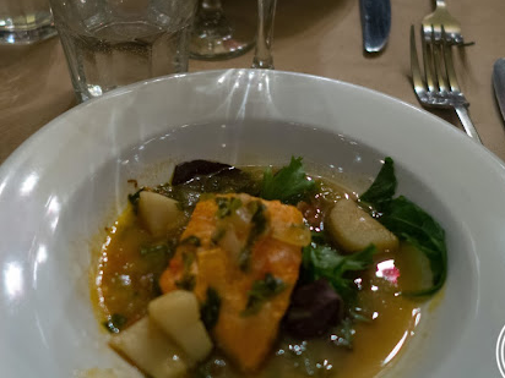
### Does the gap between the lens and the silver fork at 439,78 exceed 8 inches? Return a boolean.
True

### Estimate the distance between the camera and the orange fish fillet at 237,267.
Around 10.8 inches.

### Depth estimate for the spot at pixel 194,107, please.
It's 13.5 inches away.

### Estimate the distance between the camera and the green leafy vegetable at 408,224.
Approximately 12.0 inches.

